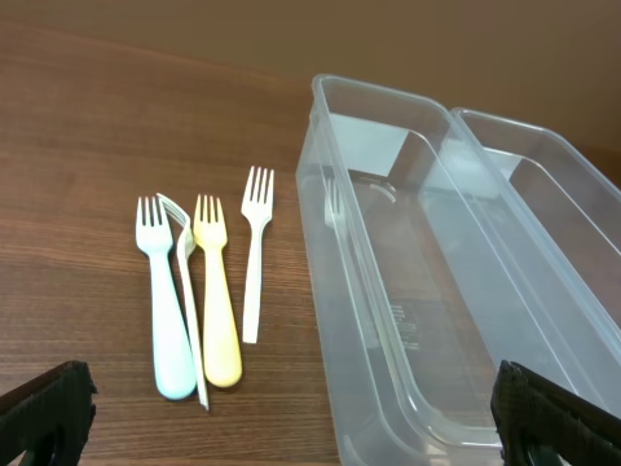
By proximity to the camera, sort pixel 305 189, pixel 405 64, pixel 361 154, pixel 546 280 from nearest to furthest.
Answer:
pixel 546 280 → pixel 305 189 → pixel 361 154 → pixel 405 64

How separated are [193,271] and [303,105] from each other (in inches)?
12.59

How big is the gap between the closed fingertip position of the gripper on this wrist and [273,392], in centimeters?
16.5

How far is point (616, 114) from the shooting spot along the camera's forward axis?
0.726m

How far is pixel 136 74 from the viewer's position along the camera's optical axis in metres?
0.481

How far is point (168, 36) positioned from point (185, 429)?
1.610 feet

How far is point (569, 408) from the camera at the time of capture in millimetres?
72

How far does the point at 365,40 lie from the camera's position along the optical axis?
1.889 feet

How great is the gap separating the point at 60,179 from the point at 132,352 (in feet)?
0.553

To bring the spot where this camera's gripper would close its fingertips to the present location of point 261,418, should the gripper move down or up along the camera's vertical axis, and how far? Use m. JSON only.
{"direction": "down", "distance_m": 0.070}

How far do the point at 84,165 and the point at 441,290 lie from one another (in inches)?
12.48

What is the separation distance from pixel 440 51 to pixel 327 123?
0.390m

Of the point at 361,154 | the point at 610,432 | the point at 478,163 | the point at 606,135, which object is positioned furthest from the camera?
the point at 606,135

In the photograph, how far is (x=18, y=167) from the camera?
318mm

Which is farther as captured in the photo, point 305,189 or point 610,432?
point 305,189

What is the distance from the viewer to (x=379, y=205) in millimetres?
424

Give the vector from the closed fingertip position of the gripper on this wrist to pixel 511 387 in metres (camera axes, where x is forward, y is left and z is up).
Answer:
(-0.006, -0.047, 0.002)

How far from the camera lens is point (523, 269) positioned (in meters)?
0.288

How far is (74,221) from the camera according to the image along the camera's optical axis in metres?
0.296

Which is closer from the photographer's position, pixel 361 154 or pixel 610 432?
pixel 610 432

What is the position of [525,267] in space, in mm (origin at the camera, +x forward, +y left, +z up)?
(286, -144, -23)

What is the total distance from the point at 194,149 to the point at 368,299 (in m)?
0.272

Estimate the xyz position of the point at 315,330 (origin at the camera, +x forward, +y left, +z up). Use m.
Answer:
(0.289, -0.003, -0.067)

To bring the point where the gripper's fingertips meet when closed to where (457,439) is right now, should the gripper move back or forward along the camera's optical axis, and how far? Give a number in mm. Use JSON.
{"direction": "forward", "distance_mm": 62}

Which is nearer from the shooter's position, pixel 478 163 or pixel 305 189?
pixel 478 163

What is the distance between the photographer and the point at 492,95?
66.4cm

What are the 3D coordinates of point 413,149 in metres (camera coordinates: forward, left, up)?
(0.430, -0.104, 0.084)
